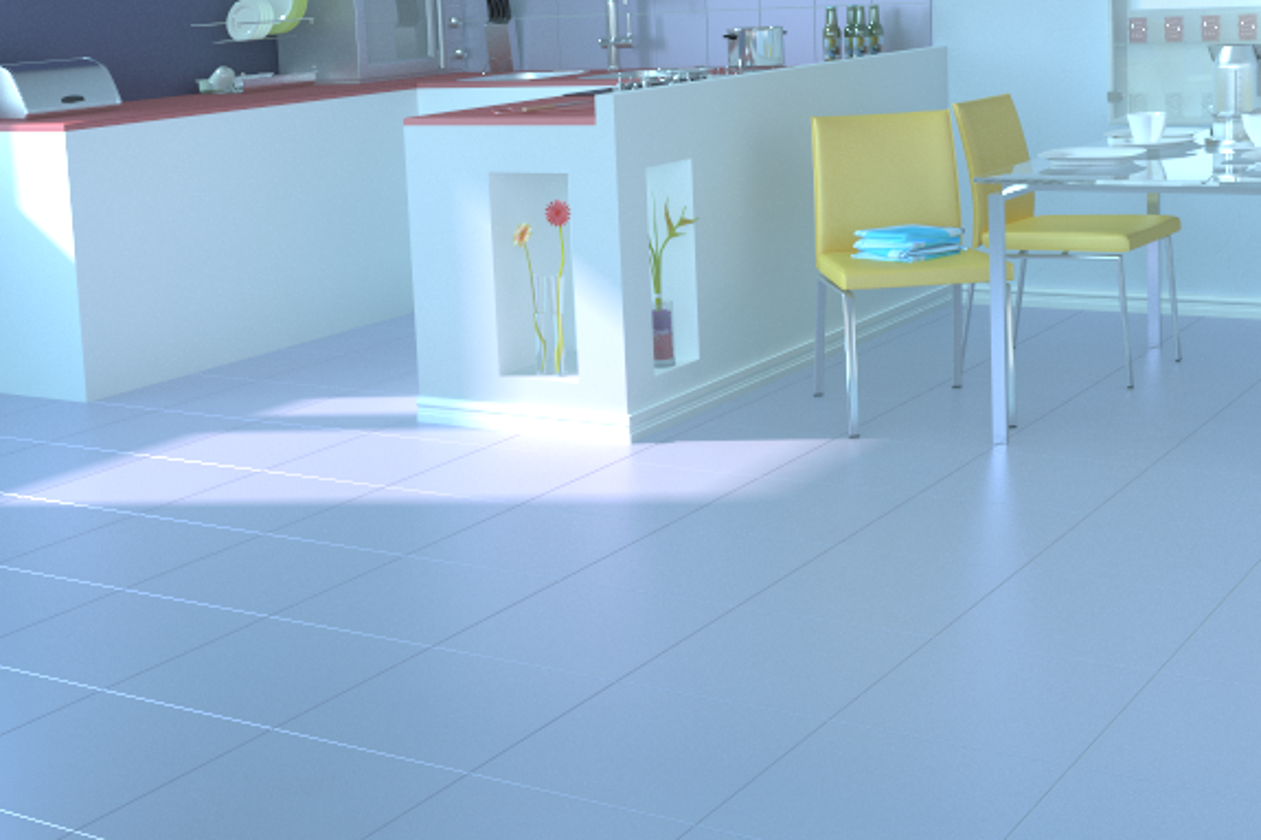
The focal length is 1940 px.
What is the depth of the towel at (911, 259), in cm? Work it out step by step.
Endpoints: (851, 260), (962, 252)
True span: about 26.3 cm
Span in pixels = sqrt((962 - 851)^2 + (260 - 252)^2) = 111 px
Distance = focal length * true span / span in pixels = 1940 * 26.3 / 111 = 459.7 cm
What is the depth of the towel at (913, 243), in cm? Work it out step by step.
Endpoints: (853, 244), (960, 242)
True span: about 25.2 cm
Span in pixels = sqrt((960 - 853)^2 + (244 - 242)^2) = 107 px
Distance = focal length * true span / span in pixels = 1940 * 25.2 / 107 = 456.9 cm
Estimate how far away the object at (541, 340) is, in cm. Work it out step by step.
Endpoints: (519, 223), (546, 371)
True span: about 35.8 cm
Span in pixels = sqrt((546 - 519)^2 + (371 - 223)^2) = 150 px
Distance = focal length * true span / span in pixels = 1940 * 35.8 / 150 = 463.0 cm
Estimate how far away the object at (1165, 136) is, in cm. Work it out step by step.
Endpoints: (1106, 135), (1210, 133)
True span: about 26.0 cm
Span in pixels = sqrt((1210 - 1106)^2 + (135 - 133)^2) = 104 px
Distance = focal length * true span / span in pixels = 1940 * 26.0 / 104 = 485.0 cm
